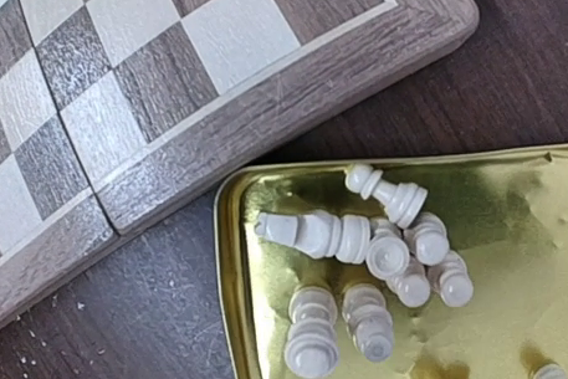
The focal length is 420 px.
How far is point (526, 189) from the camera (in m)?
0.16
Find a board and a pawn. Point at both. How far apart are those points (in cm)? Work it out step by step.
Board: pixel (138, 39), depth ≈ 12.6 cm
Pawn: pixel (403, 200), depth ≈ 14.2 cm
Gap across the image ≈ 10.5 cm
Depth gap = 14.2 - 12.6 = 1.6 cm
Distance = sqrt(gap across the image^2 + depth gap^2) = sqrt(10.5^2 + 1.6^2) = 10.6 cm
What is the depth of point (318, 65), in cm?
12.6
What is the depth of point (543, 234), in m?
0.16
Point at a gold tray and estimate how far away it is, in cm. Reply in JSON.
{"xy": [549, 224], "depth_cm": 15.7}
